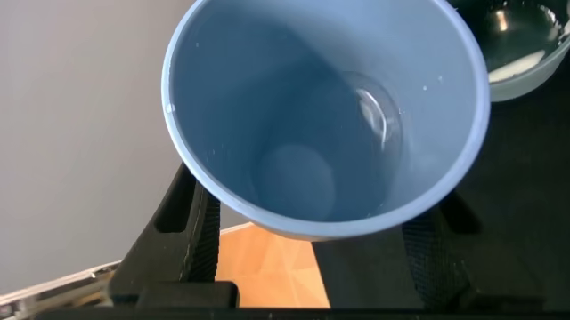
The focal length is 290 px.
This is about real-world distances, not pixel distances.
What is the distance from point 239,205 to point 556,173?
0.791ft

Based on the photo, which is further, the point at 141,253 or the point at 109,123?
the point at 109,123

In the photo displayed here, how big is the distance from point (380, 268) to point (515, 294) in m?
0.24

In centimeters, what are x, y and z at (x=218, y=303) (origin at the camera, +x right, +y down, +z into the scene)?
(-1.4, 3.2, 6.4)

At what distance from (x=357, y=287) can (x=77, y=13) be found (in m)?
0.39

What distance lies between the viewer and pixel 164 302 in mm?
64

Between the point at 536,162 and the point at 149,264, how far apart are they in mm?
254

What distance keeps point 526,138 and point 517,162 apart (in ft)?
0.06

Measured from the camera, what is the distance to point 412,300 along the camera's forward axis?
0.27 metres

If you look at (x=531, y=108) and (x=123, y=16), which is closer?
(x=531, y=108)

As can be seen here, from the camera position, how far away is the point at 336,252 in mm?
314

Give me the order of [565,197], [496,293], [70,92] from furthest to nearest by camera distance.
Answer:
[70,92] > [565,197] > [496,293]

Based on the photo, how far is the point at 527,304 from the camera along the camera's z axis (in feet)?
0.21

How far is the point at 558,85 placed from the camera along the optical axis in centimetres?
19.6

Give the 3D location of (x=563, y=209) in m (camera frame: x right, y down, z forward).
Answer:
(0.194, 0.035, 0.195)

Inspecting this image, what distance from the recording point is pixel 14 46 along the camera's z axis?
0.827 feet

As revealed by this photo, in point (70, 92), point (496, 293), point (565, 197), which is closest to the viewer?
point (496, 293)

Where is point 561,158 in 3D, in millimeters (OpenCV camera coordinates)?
(193, 0, 195)

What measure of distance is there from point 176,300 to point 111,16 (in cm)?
31.5

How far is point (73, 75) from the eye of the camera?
10.35 inches

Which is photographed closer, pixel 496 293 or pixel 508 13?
pixel 496 293

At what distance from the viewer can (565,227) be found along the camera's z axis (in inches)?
7.67

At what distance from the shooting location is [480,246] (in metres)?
0.07
